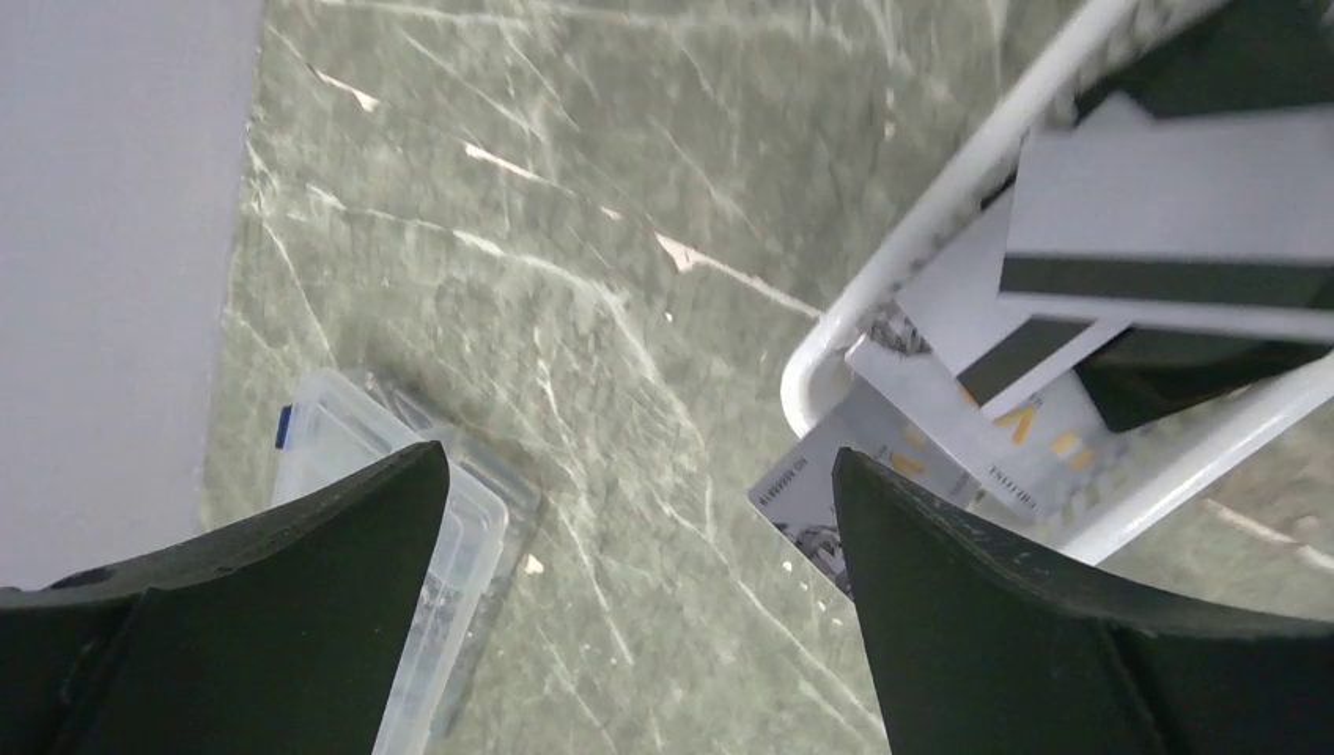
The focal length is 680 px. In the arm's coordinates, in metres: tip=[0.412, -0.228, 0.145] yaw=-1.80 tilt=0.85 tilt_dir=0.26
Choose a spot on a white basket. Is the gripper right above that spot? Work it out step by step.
White basket: at (1197, 444)
Where the gripper would land: (775, 395)
Gap right in the picture ≈ 0.118 m
Gap up in the picture ≈ -0.004 m
Picture right, in the arm's axes = (cos(yaw), sin(yaw)) = (cos(-1.80), sin(-1.80)) = (-0.227, -0.974)
Picture up, in the arm's axes = (-sin(yaw), cos(yaw)) = (0.974, -0.227)
Move = gap right × picture right + gap up × picture up = 0.118 × (-0.227, -0.974) + (-0.004) × (0.974, -0.227) = (-0.031, -0.114) m
New position = tip + move = (0.412, -0.228) + (-0.031, -0.114) = (0.381, -0.342) m
Distance to move = √((-0.031)² + (-0.114)²) = 0.118 m
Lined up (within 0.02 m)? 0.118 ≥ 0.02, so no
